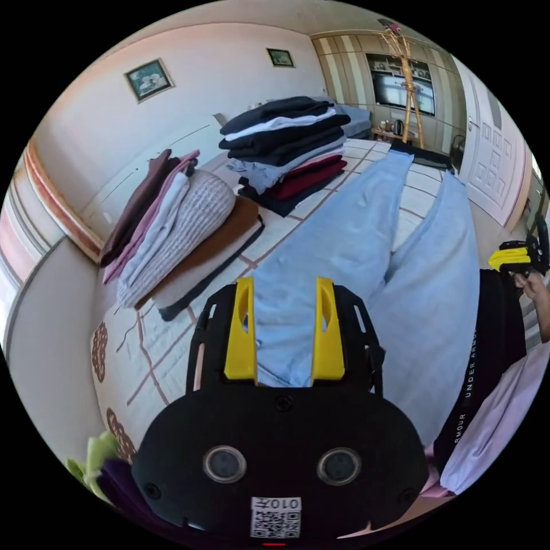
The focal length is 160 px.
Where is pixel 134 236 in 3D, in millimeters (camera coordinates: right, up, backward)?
(-327, 102, -277)

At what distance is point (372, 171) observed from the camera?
2.030 ft

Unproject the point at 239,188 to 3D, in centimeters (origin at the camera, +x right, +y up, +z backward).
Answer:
(-20.5, 51.5, -80.2)

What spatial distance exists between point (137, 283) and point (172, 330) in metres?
0.20

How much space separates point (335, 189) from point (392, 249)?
39.4cm

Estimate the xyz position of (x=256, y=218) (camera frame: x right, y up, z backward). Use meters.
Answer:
(-0.064, 0.203, -0.505)

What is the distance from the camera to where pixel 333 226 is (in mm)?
482

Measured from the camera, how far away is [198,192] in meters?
0.33

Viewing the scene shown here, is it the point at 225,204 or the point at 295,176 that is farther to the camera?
the point at 295,176

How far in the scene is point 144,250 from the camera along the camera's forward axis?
0.979 feet

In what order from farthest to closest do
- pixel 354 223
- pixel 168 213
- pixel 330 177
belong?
pixel 330 177
pixel 354 223
pixel 168 213

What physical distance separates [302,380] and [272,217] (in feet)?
1.76

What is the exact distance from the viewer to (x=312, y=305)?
36.0 centimetres

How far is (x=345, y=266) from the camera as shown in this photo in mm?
391

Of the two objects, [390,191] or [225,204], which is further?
[390,191]

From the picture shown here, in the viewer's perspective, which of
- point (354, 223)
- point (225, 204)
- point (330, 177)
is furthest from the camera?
point (330, 177)

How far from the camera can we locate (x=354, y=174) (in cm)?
63.9

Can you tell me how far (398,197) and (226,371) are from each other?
74.3 cm

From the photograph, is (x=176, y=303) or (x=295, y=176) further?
(x=295, y=176)

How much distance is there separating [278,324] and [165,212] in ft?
1.24

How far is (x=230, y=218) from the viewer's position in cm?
44.1

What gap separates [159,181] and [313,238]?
44.9 cm

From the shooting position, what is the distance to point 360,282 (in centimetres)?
33.2
